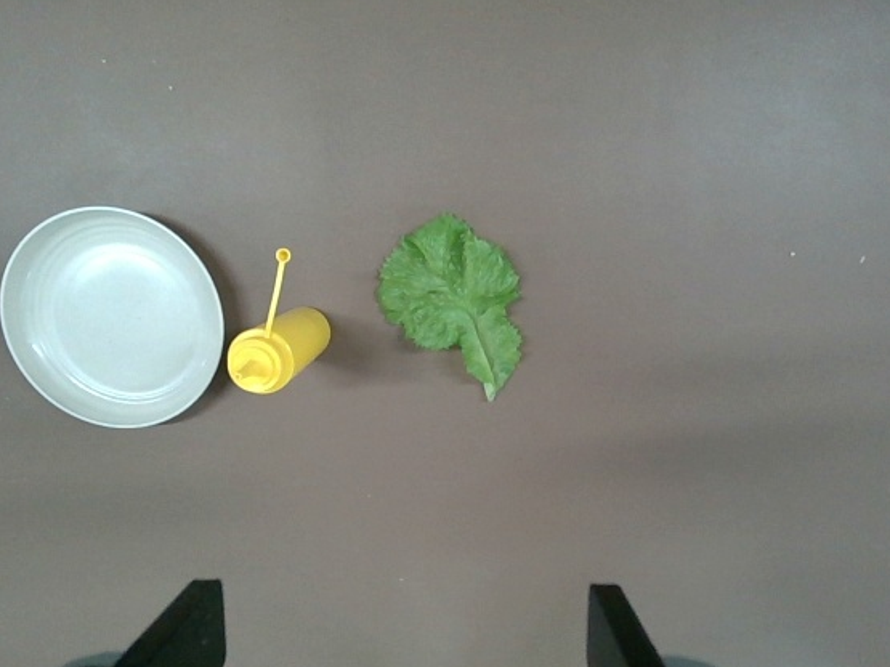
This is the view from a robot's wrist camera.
Query: To have a horizontal scan of the image reach the lettuce leaf before the yellow plastic squeeze bottle located at [268, 353], should it begin at the left or right edge?
A) right B) left
Result: A) right
Query: A curtain drawn sideways across the camera's view hides the lettuce leaf sooner than the yellow plastic squeeze bottle located at [268, 353]. Was it drawn from the left or right?
A) right B) left
Result: A) right
